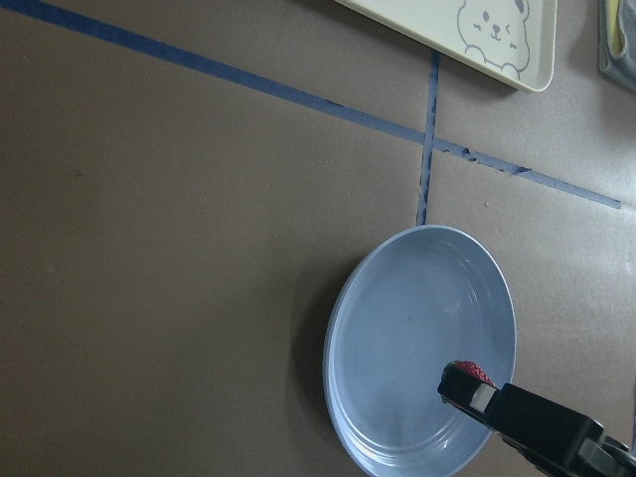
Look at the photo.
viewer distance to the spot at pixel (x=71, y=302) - 25 centimeters
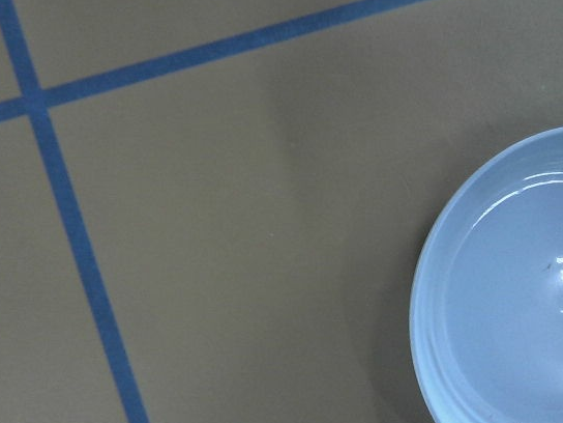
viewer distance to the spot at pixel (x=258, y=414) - 25 centimeters
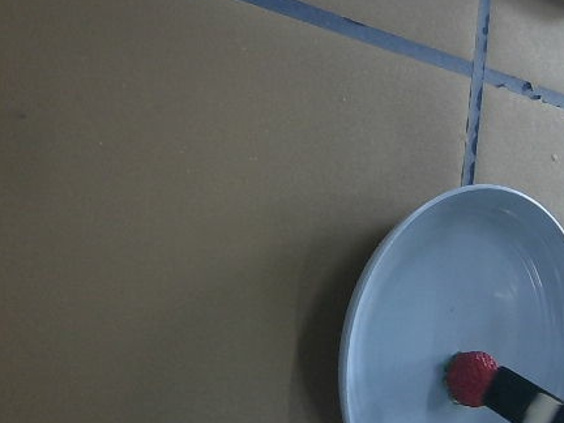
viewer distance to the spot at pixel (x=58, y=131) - 27 centimeters
